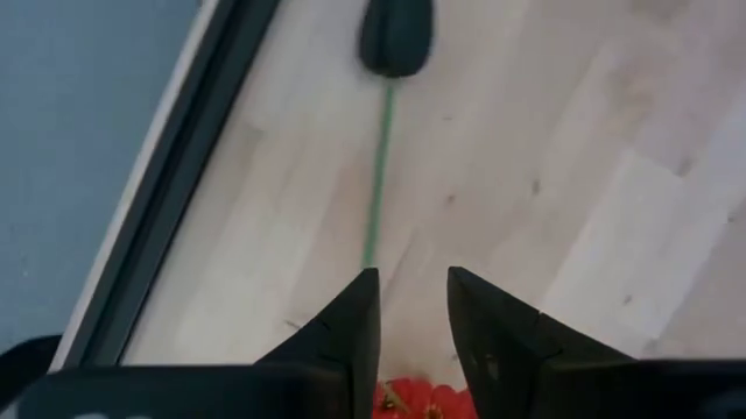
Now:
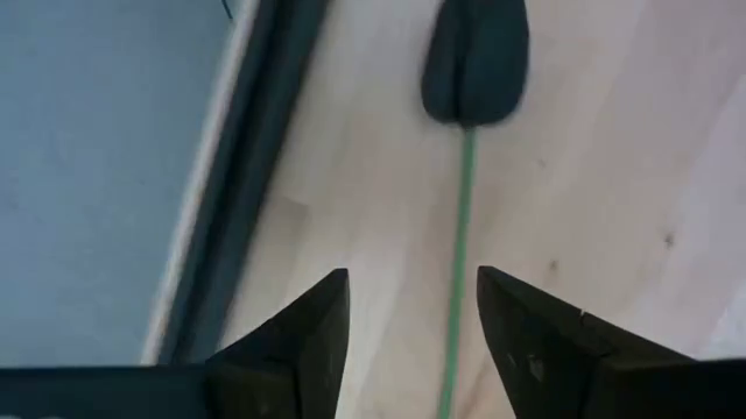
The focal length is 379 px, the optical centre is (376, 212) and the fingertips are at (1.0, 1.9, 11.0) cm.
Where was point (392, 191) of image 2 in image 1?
[328, 128]
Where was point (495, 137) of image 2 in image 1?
[412, 91]
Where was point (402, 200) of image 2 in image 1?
[336, 136]
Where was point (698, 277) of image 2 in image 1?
[555, 218]
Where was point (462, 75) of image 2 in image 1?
[385, 30]
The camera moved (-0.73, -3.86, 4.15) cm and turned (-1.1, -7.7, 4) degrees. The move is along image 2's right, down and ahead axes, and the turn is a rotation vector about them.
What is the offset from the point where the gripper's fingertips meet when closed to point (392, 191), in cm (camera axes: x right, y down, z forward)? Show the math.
Same point in image 1: (328, 128)
Lens distortion: small
Without the rotation = (328, 128) rotated by (1.1, 7.7, -4) degrees = (373, 123)
Parallax in y = 123 - 191 = -68 px
Pixels from centre = 123 - 212 = -89 px
Depth = (focal length * move down - pixels from centre * move ahead) / parallax = (379 * (-3.86) - (-89) * 4.15) / (-68) = (-1462.94 - (-369.35)) / (-68) = -1093.59 / (-68) = 16.1 cm
Right of the camera = (x - centre x) * depth / focal length = (392 - 376) * 16.1 / 379 = 0.7 cm
Down from the camera = (y - centre y) * depth / focal length = (191 - 212) * 16.1 / 379 = -0.9 cm
Offset = (right, down, depth) - fingertips = (0.7, -0.9, 16.1) - (1.0, 1.9, 11.0) = (-0.3, -2.8, 5.1) cm
Would the fingertips close on that exact spot? no
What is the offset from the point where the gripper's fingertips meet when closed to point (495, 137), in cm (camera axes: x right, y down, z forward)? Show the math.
Same point in image 1: (412, 91)
Lens distortion: small
Without the rotation = (412, 91) rotated by (1.1, 7.7, -4) degrees = (456, 76)
Parallax in y = 76 - 137 = -61 px
Pixels from centre = 76 - 212 = -136 px
Depth = (focal length * move down - pixels from centre * move ahead) / parallax = (379 * (-3.86) - (-136) * 4.15) / (-61) = (-1462.94 - (-564.4)) / (-61) = -898.54 / (-61) = 14.7 cm
Right of the camera = (x - centre x) * depth / focal length = (495 - 376) * 14.7 / 379 = 4.6 cm
Down from the camera = (y - centre y) * depth / focal length = (137 - 212) * 14.7 / 379 = -2.9 cm
Offset = (right, down, depth) - fingertips = (4.6, -2.9, 14.7) - (1.0, 1.9, 11.0) = (3.6, -4.8, 3.7) cm
Would the fingertips close on that exact spot? no
